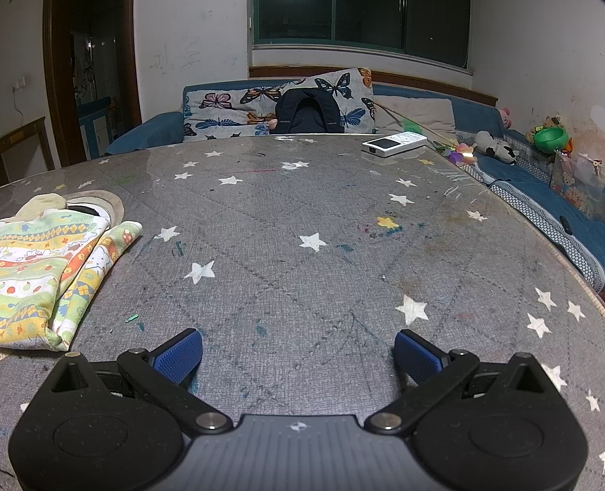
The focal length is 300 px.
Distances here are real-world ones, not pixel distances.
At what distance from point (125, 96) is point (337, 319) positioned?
3.972 m

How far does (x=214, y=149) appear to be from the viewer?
0.442 m

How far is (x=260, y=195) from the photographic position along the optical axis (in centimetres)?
29.6

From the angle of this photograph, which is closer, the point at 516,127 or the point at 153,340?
the point at 153,340

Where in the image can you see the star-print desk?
(298, 234)

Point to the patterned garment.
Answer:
(39,273)

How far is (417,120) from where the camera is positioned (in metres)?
1.600

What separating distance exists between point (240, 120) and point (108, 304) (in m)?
1.567

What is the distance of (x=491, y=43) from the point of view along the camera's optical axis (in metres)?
1.726

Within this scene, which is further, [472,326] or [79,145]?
[79,145]

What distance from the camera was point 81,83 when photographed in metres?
2.387

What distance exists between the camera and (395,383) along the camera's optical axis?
0.422ft

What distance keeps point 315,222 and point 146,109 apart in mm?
2021

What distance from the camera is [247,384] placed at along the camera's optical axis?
0.129 meters

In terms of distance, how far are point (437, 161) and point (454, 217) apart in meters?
0.201

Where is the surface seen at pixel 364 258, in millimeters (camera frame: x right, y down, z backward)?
(45, 9, -212)

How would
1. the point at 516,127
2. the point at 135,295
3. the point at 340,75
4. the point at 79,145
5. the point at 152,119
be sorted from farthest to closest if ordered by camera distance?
the point at 79,145, the point at 516,127, the point at 340,75, the point at 152,119, the point at 135,295

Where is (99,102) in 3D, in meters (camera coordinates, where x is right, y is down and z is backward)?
(-2.176, -1.596, -2.387)

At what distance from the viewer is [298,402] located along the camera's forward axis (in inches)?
4.79
